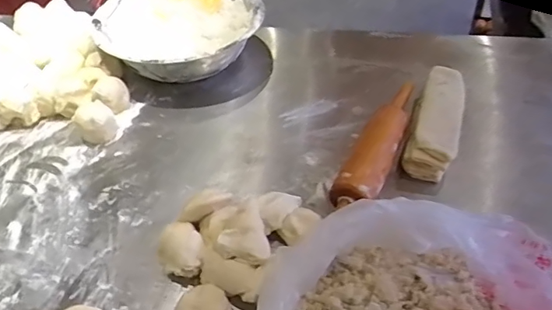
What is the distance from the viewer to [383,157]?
1.969 ft

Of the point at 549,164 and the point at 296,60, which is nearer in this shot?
the point at 549,164

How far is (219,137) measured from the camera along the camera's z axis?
0.716 metres

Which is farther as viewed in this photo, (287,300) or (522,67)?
(522,67)

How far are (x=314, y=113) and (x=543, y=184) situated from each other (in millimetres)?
327

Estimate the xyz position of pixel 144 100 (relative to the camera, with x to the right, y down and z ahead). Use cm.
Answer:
(-21.2, -8.8, 78.3)

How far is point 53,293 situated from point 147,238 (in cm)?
11.6

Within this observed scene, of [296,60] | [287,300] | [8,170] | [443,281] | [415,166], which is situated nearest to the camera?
[287,300]

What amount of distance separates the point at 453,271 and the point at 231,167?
1.008 feet

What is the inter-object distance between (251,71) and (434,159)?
356 millimetres

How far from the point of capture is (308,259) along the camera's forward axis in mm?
462

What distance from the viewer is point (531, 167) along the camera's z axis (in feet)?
2.174

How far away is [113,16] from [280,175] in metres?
0.436

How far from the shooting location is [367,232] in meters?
0.464

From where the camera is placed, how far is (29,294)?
1.770 feet

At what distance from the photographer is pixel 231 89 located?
0.800 meters

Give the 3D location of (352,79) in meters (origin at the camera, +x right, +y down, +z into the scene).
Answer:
(0.124, -0.122, 0.793)

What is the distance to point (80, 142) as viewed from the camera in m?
0.717

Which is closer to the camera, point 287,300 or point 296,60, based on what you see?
point 287,300

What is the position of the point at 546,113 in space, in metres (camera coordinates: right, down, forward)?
(0.397, -0.062, 0.718)

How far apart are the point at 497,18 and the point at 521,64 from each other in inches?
50.11

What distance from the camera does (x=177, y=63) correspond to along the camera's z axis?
28.88 inches

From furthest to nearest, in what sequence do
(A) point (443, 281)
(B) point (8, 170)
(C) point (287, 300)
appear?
(B) point (8, 170)
(A) point (443, 281)
(C) point (287, 300)
